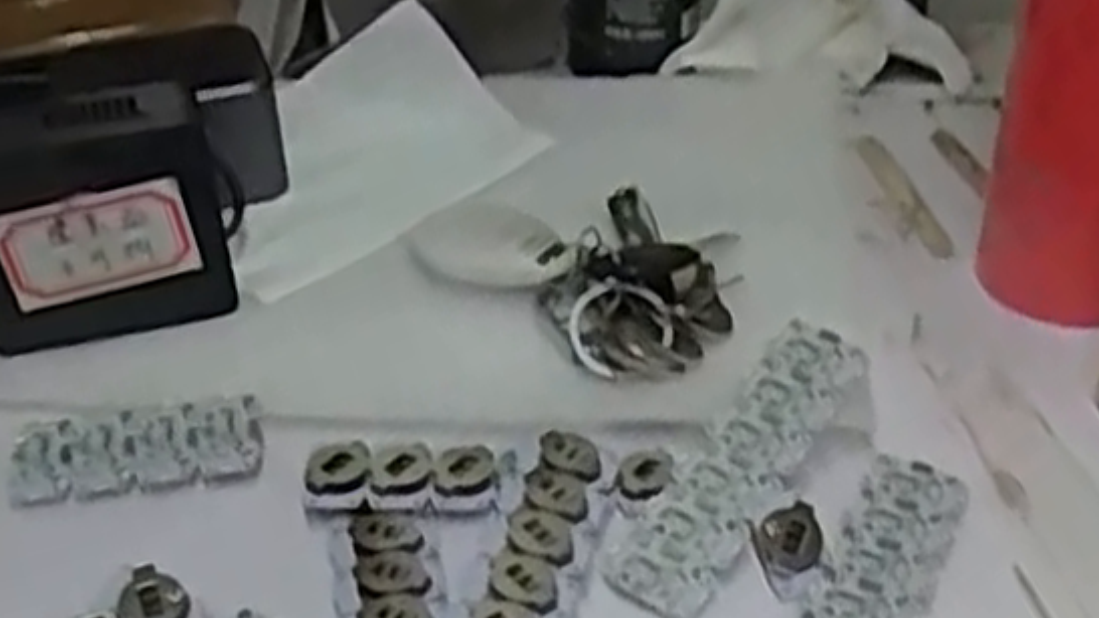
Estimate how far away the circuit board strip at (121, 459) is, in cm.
42.5
